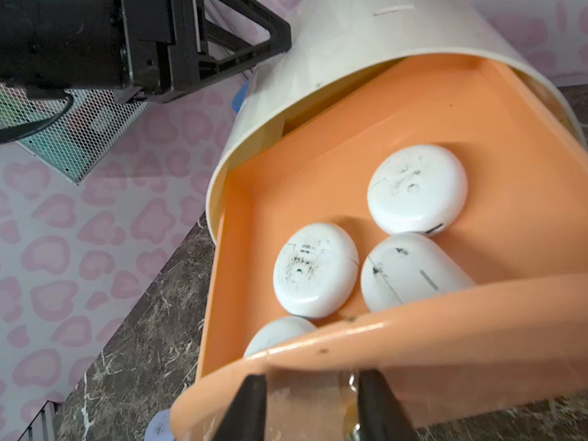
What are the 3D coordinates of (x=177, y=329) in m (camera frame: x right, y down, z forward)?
(-0.184, 0.158, 0.573)

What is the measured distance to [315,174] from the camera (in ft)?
0.79

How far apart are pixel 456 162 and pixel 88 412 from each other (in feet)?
2.20

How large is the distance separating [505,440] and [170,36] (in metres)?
0.33

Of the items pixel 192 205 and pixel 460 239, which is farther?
pixel 192 205

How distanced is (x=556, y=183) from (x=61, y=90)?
244 millimetres

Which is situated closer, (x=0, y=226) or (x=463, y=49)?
(x=463, y=49)

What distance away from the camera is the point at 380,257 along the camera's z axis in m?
0.15

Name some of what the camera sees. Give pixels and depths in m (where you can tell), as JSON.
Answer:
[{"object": "white earphone cases", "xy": [416, 190], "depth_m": 0.162}, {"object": "peach drawer", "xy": [513, 340]}]

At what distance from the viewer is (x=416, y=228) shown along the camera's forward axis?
0.514 ft

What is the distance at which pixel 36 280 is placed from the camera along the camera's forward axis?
2.120 ft

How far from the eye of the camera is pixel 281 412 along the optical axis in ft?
0.34

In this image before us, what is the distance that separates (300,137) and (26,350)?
69.2 cm

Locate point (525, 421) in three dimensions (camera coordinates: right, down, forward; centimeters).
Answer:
(16.5, 13.2, 25.2)

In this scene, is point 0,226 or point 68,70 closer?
point 68,70

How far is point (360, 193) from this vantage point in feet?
0.68

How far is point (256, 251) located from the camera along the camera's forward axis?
0.779 ft

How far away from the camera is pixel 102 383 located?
61.8 centimetres
